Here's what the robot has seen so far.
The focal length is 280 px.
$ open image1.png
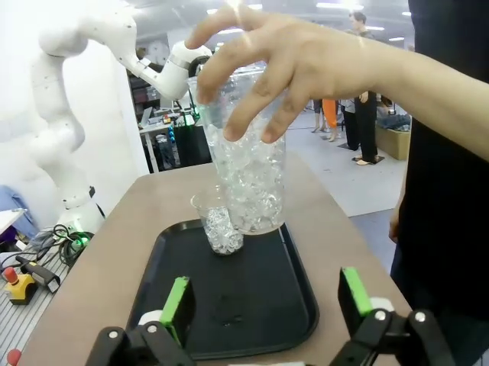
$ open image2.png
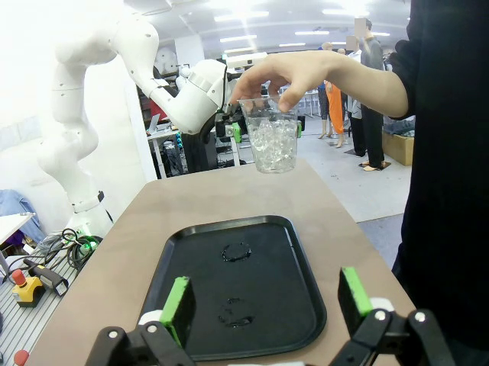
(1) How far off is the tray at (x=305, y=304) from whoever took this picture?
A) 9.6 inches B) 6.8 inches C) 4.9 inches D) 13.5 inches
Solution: D)
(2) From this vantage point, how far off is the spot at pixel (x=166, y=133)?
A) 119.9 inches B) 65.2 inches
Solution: A)
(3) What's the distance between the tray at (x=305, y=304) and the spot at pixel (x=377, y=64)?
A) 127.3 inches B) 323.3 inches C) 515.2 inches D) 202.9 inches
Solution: A)
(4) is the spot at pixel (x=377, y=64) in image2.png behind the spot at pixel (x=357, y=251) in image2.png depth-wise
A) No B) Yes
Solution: B)
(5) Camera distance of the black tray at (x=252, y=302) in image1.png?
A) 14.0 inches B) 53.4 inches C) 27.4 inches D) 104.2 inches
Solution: A)
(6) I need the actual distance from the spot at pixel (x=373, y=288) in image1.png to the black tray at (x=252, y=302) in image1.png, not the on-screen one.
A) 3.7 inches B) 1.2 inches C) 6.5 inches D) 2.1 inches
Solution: C)
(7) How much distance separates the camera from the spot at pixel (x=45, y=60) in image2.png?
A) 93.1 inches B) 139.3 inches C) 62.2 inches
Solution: C)
